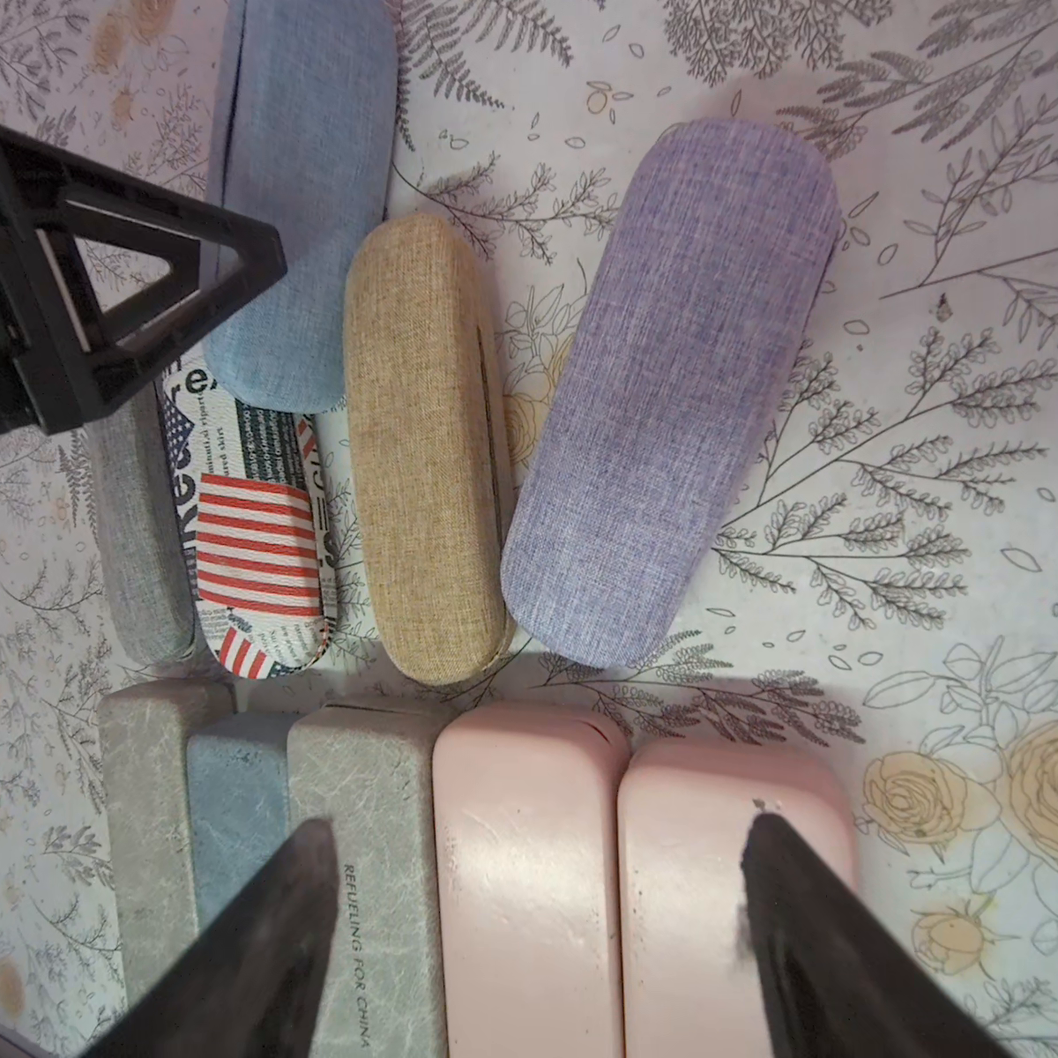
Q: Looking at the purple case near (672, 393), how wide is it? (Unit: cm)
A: 6.4 centimetres
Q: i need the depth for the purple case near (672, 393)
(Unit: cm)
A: 17.9 centimetres
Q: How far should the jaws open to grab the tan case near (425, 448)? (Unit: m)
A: 0.062 metres
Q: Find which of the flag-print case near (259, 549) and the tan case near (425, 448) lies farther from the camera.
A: the flag-print case
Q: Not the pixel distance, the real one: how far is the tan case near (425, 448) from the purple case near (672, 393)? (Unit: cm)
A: 8.9 centimetres
